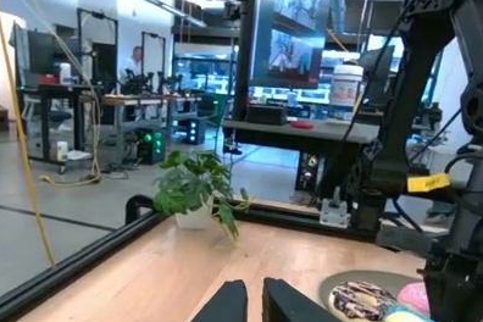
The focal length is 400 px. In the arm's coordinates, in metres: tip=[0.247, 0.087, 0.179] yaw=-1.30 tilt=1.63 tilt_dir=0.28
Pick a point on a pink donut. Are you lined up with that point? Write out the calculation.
Pink donut: at (417, 296)
Going straight down, the gripper lands: below the image
Gap right in the image ≈ 0.223 m
Gap up in the image ≈ 0.291 m
Image right, in the arm's axes = (cos(yaw), sin(yaw)) = (cos(-1.30), sin(-1.30)) = (0.267, -0.964)
Image up, in the arm's axes = (-sin(yaw), cos(yaw)) = (0.964, 0.267)
Move = gap right × image right + gap up × image up = 0.223 × (0.267, -0.964) + 0.291 × (0.964, 0.267) = (0.340, -0.137) m
Target = tip + move = (0.247, 0.087) + (0.340, -0.137) = (0.587, -0.050) m
Distance to move = √(0.340² + (-0.137)²) = 0.367 m
Lined up (within 0.02 m)? 0.367 ≥ 0.02, so no
